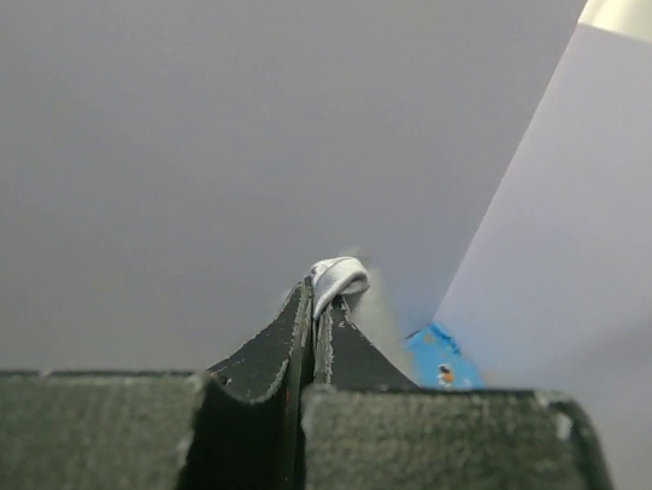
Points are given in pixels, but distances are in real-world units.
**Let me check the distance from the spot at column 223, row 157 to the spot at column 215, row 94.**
0.084 m

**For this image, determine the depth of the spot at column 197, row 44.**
0.518 m

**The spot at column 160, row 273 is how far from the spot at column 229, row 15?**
0.341 m

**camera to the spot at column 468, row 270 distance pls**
1.152 m

